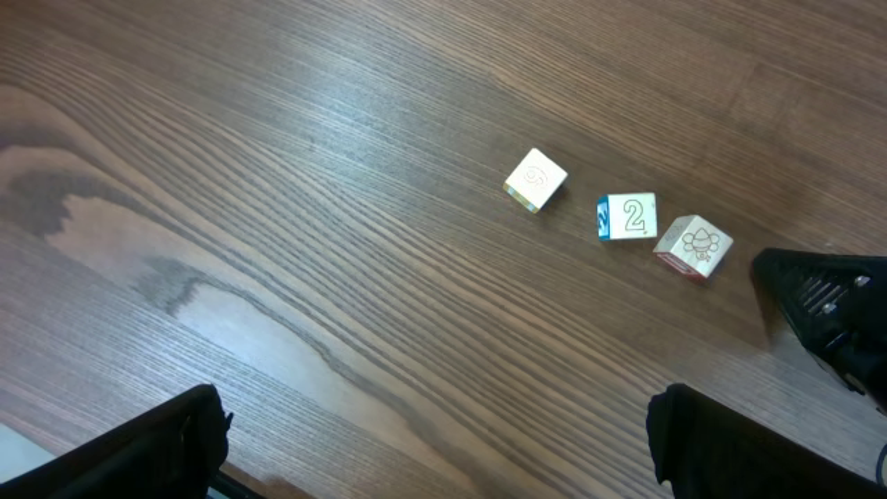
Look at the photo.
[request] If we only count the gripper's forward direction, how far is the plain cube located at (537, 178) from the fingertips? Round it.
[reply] 22 centimetres.
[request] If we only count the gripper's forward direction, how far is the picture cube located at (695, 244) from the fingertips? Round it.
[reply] 19 centimetres.
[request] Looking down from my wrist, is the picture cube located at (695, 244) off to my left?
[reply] No.
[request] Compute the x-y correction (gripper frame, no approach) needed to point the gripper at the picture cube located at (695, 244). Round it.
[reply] Right by 16 centimetres / down by 5 centimetres.
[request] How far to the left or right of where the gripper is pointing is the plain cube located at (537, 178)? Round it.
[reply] Right by 6 centimetres.
